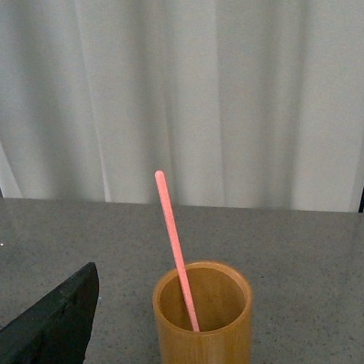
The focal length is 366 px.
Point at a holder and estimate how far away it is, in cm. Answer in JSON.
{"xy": [202, 343], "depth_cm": 25.9}
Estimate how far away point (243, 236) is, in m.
0.57
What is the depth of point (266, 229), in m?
0.58
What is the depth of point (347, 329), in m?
0.41
